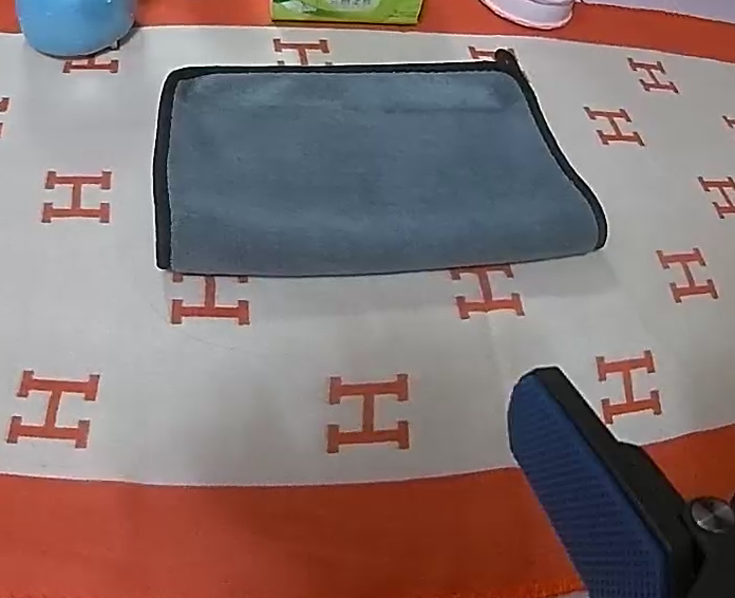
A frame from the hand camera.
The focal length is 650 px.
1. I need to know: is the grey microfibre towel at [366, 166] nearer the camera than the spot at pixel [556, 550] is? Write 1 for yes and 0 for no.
0
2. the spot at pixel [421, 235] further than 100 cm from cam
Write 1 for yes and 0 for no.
0
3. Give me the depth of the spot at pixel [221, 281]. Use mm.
Roughly 394 mm.
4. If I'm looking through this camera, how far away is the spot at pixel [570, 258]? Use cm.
Roughly 45.2 cm.
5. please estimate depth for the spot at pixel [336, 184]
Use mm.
Roughly 432 mm.
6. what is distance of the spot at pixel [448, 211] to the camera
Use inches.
Roughly 17.0 in.
